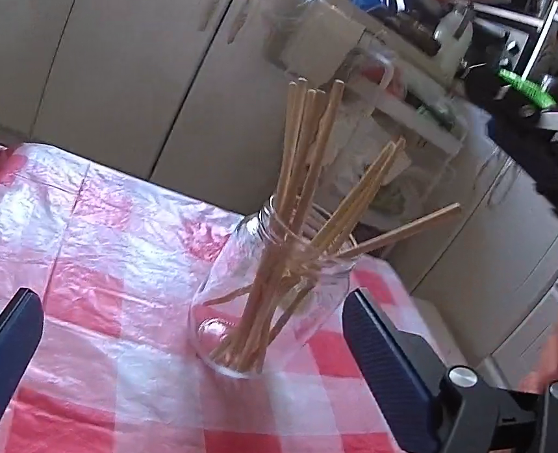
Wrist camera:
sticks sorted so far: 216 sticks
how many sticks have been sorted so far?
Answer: 216 sticks
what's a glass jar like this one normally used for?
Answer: storing or holding things
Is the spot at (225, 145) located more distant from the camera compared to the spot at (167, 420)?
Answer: Yes
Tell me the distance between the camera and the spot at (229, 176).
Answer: 1160 mm
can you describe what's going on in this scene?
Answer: a clear glass jar full of thin tan sticks sits on a table with a shiny red and white checked cover. dark gripper fingers reach in from the edges on either side of it. behind the table there are pale cabinet doors and a white rack with assorted items on it.
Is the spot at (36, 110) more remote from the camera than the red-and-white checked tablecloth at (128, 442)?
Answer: Yes
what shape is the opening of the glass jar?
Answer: round
